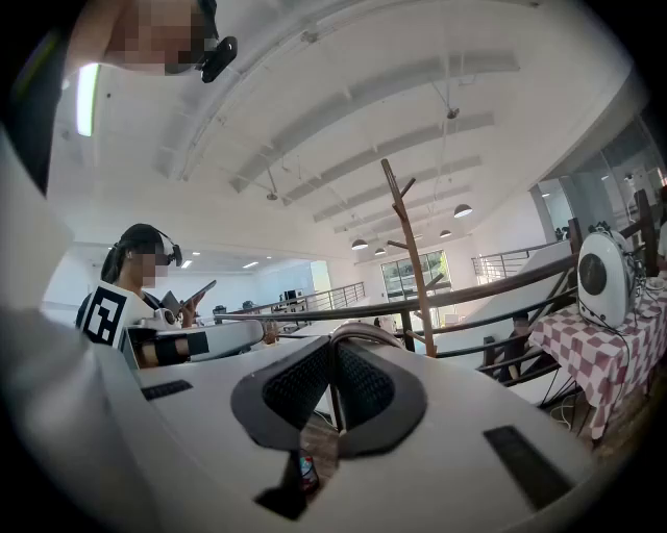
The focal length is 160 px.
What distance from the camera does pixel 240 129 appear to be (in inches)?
69.80

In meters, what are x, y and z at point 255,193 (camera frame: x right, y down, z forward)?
(-1.819, -1.588, 3.267)

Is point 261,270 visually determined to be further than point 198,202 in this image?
Yes

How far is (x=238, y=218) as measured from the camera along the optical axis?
355.9 centimetres

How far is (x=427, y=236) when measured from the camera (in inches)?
236.72

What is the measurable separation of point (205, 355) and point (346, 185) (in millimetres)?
4474

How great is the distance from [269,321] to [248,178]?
2872 mm

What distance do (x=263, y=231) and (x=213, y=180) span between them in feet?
6.147

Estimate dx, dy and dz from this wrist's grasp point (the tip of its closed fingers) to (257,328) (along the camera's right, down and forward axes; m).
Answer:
(-0.076, 0.019, 0.047)

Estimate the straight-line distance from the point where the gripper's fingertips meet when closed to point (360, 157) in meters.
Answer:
3.914

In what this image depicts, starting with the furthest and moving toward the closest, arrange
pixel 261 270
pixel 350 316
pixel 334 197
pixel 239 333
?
pixel 261 270 → pixel 334 197 → pixel 350 316 → pixel 239 333

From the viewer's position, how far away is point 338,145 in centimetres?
267.2

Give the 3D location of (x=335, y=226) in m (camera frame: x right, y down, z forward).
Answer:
(0.020, -1.334, 5.874)

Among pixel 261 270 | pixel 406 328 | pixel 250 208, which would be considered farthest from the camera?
pixel 261 270

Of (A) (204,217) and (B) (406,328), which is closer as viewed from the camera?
(B) (406,328)

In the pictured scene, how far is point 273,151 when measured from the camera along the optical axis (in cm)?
237.5

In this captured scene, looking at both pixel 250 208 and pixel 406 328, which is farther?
pixel 250 208

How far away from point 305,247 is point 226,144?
3.665 m

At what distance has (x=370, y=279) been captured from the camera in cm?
650.9

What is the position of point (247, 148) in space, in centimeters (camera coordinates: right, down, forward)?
(-147.0, -191.9, 213.1)

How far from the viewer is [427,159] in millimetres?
3150

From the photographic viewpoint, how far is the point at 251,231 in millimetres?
3886

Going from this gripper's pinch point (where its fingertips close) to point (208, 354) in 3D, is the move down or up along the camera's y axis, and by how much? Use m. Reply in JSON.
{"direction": "down", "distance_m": 0.031}

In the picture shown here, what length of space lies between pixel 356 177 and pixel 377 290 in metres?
4.473

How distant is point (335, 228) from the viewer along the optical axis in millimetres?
5844

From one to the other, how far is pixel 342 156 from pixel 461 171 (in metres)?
3.278

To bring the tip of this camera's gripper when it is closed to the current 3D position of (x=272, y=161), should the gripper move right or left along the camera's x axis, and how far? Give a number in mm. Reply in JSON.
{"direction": "left", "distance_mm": 1164}
